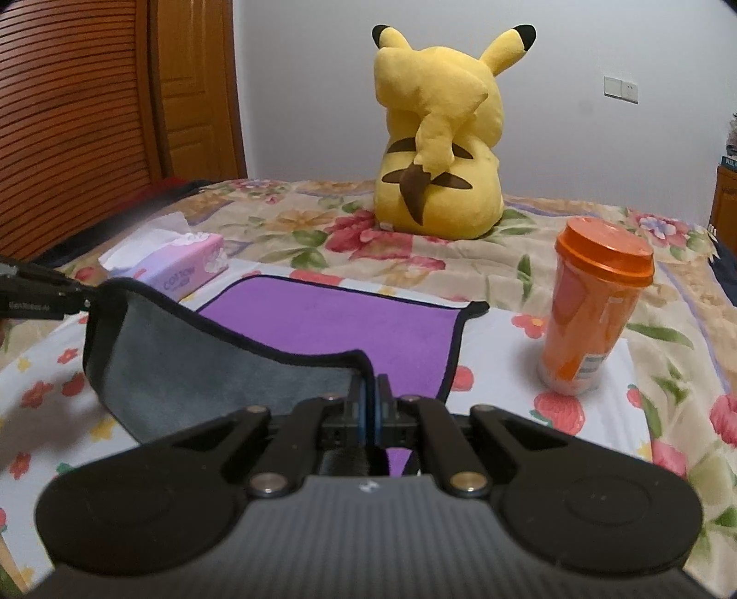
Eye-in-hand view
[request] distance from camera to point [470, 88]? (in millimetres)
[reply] 437 mm
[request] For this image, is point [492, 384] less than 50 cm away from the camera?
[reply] Yep
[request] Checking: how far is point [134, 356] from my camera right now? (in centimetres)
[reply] 20.4 cm
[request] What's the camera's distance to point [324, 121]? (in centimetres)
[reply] 156.5 cm
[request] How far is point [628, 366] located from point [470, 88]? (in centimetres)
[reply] 44.4 cm
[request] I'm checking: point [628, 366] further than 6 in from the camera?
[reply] Yep
